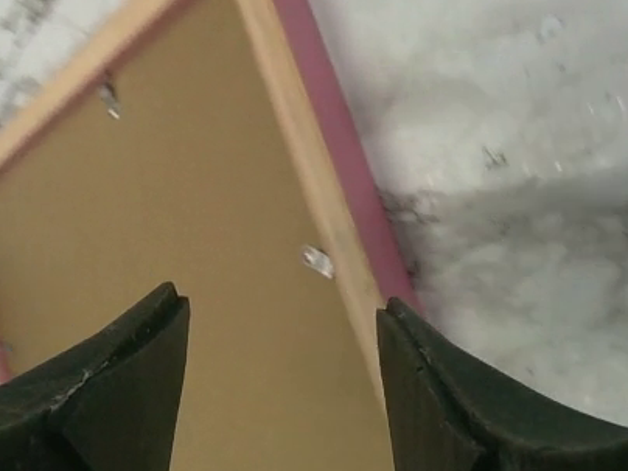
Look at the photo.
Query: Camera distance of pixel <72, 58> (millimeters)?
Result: Approx. 282 millimeters.
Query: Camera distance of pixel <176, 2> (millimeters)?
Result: Approx. 239 millimeters.
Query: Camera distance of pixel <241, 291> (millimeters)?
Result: Approx. 255 millimeters.
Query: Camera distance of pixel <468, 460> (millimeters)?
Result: Approx. 64 millimeters.
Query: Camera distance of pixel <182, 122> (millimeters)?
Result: Approx. 257 millimeters.
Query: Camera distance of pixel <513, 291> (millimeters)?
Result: Approx. 192 millimeters.
